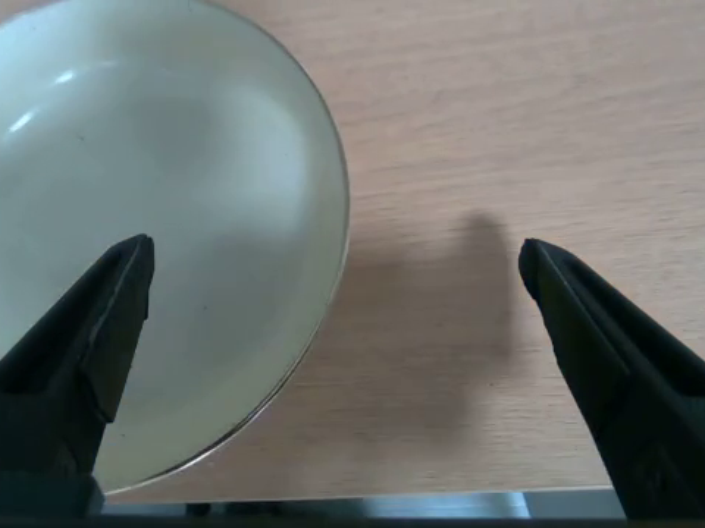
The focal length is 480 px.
Quick one: the point at column 135, row 140 or the point at column 561, row 505, which is farther out from the camera?
the point at column 135, row 140
Quick one: the point at column 520, row 455 or the point at column 454, row 53, which is farther out from the camera?
the point at column 454, row 53
Quick one: the point at column 503, row 273 or the point at column 696, row 443, which is farther out from the camera?
the point at column 503, row 273
What's the camera depth reading for the plate at column 58, row 191 in cm?
16.3 cm
In this image, is the point at column 315, row 229 over 20 cm away from the camera?
no
Give an estimate of the distance between the point at column 135, row 140 and the plate at column 58, row 191. Report lengths in cm.
3.3 cm
